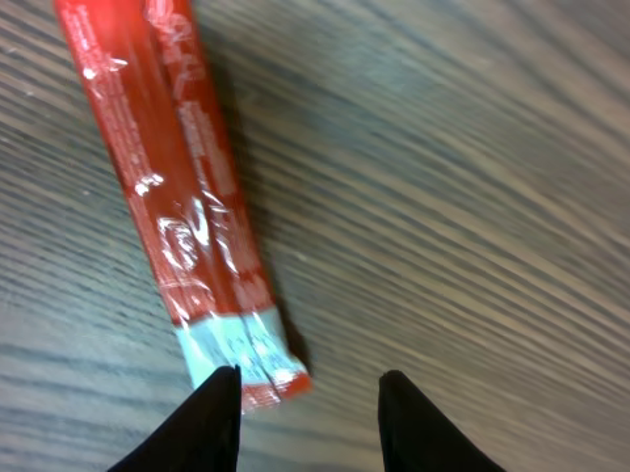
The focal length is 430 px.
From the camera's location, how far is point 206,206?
108mm

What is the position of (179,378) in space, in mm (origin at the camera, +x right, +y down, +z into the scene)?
(-41, 43, 129)

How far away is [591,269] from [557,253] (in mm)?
14

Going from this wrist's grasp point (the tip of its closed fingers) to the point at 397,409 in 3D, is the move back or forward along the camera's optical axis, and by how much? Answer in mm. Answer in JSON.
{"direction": "back", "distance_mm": 19}

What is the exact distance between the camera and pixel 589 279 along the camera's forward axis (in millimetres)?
133

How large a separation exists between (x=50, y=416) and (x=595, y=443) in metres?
0.184

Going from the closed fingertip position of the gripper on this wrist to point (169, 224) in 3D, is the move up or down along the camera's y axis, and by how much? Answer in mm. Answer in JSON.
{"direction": "up", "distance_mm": 37}

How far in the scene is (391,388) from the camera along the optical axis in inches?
3.23

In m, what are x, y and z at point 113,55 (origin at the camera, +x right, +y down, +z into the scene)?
(-0.046, -0.041, 0.097)

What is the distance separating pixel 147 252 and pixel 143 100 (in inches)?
1.50

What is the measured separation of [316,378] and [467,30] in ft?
0.352

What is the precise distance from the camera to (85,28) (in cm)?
9.5

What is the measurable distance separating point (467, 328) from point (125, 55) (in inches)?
4.77

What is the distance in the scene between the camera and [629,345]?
141 mm

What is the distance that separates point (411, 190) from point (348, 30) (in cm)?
4.5

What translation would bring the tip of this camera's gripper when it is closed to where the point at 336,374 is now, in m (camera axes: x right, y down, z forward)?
(0.007, 0.009, 0.038)

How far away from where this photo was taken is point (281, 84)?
10.7 centimetres

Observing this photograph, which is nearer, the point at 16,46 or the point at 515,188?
the point at 16,46

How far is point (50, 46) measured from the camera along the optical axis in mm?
100

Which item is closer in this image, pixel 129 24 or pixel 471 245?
pixel 129 24

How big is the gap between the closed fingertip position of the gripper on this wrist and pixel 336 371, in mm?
39

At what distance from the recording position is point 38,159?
10.7cm

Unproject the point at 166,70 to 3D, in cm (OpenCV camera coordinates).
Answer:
(-3.5, -3.9, 9.9)

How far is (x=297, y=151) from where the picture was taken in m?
0.113

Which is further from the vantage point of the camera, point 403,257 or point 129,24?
point 403,257
